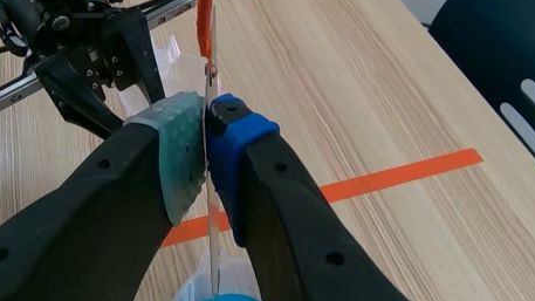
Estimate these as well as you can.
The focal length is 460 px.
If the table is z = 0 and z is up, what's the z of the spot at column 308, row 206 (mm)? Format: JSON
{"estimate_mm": 335}
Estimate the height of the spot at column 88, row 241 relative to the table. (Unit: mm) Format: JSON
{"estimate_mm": 330}
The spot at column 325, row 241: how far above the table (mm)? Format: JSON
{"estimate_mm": 339}
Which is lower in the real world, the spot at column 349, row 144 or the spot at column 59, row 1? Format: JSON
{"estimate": "spot at column 349, row 144"}
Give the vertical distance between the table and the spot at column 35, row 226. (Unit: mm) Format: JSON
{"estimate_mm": 336}
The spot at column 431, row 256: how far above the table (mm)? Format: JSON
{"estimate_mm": 0}
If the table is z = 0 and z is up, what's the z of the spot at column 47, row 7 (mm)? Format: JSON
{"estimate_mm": 229}
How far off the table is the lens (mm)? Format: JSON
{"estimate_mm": 404}
